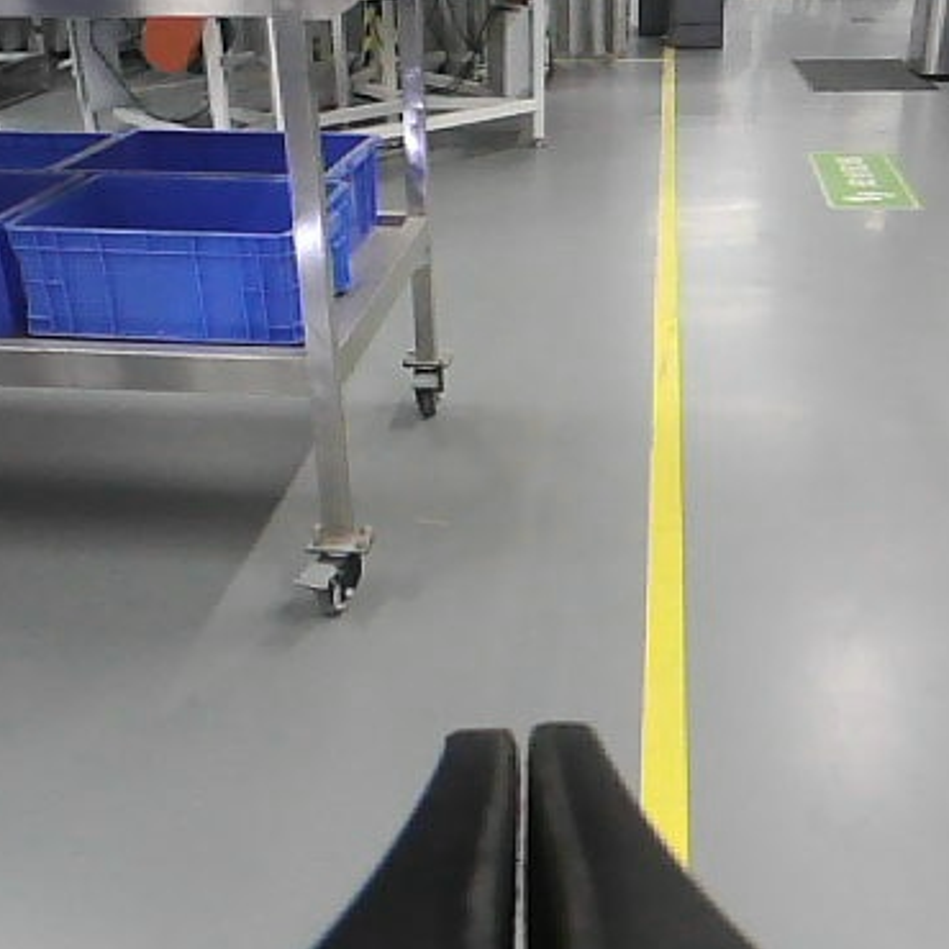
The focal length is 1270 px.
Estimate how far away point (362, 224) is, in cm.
222.6
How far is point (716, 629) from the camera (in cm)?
183.9
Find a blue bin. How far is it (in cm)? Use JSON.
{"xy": [183, 260], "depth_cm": 178.6}
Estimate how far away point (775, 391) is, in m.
2.626
